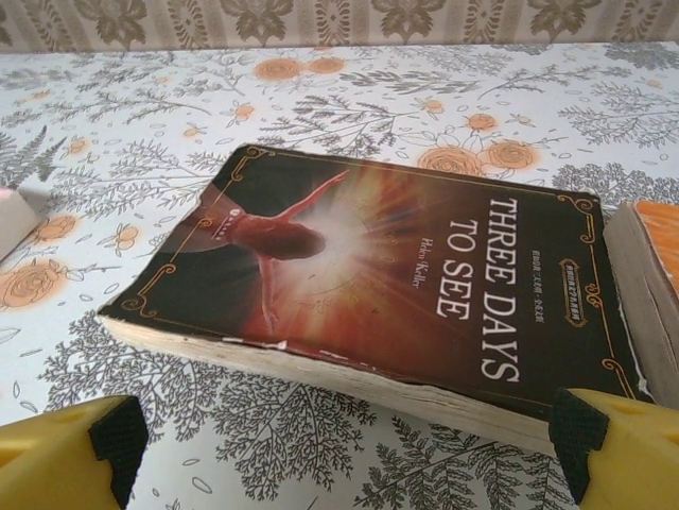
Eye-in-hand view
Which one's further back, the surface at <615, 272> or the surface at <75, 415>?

surface at <615, 272>

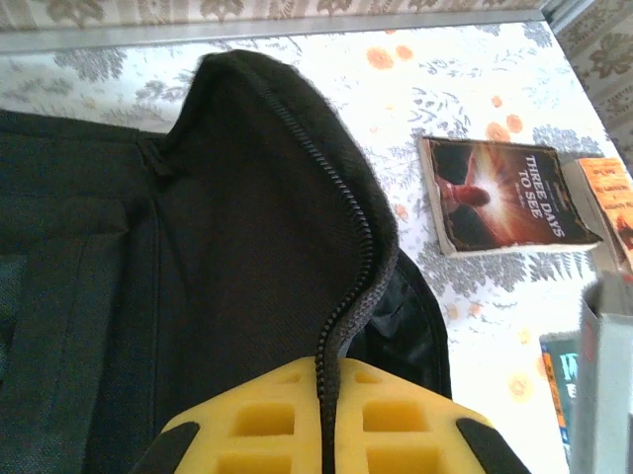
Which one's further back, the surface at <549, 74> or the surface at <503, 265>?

surface at <549, 74>

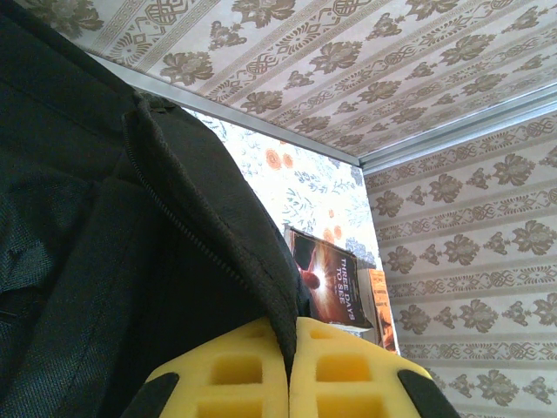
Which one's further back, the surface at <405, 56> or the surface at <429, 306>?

surface at <429, 306>

